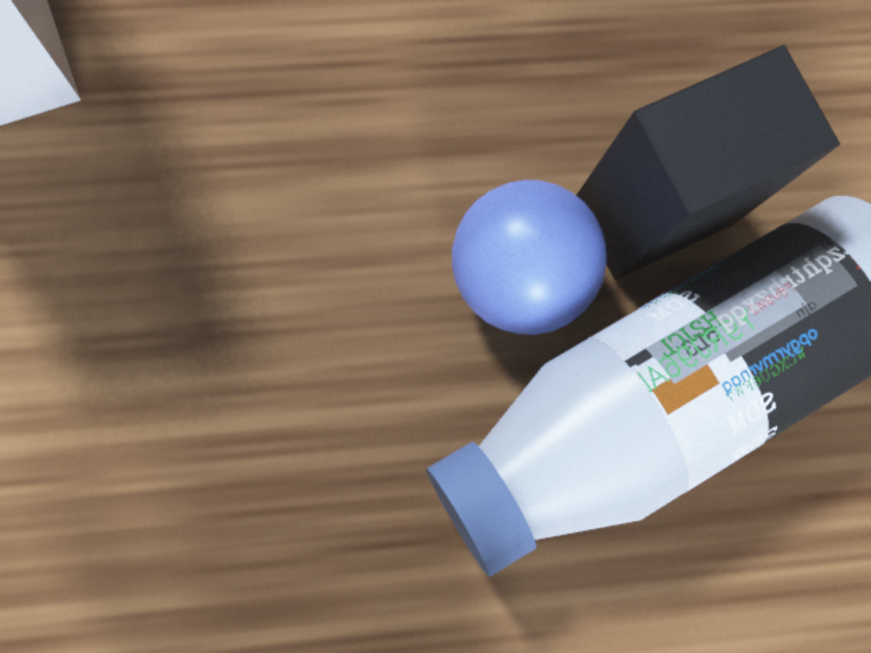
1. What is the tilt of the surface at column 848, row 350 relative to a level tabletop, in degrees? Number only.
32
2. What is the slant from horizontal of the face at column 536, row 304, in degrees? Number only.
49
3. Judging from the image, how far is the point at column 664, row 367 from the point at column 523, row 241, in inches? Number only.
2
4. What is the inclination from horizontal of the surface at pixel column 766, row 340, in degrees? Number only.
1
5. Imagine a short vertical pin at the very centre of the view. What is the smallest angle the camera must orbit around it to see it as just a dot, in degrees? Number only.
11
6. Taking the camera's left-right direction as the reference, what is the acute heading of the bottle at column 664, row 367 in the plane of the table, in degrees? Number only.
31
